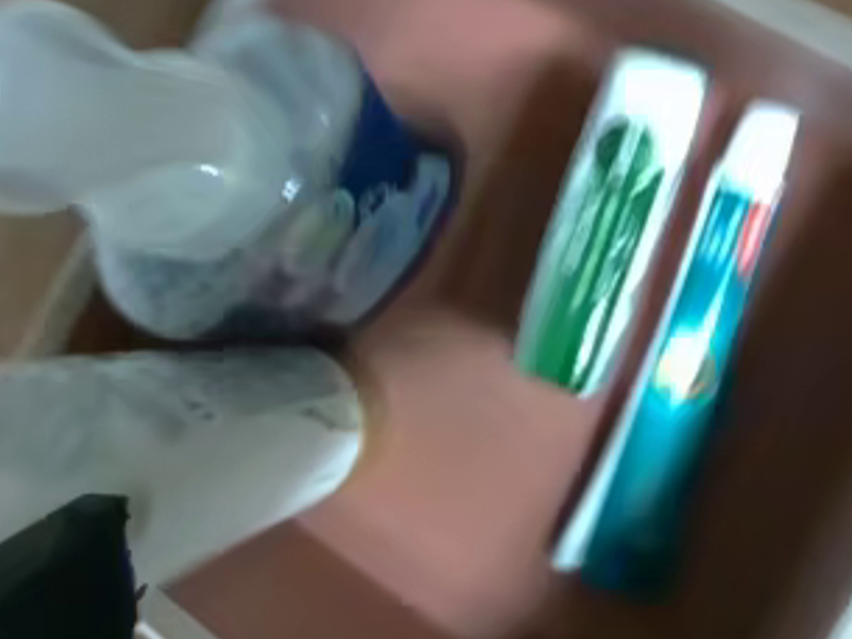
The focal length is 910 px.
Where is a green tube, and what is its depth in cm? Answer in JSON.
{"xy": [610, 216], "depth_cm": 22.7}
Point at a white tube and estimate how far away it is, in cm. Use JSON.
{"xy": [18, 464], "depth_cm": 15.6}
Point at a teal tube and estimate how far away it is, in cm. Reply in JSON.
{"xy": [682, 397], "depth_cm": 25.7}
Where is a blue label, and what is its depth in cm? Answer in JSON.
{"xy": [384, 152], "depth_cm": 22.5}
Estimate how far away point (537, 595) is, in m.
0.28
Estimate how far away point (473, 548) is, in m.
0.28
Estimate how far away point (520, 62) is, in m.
0.30
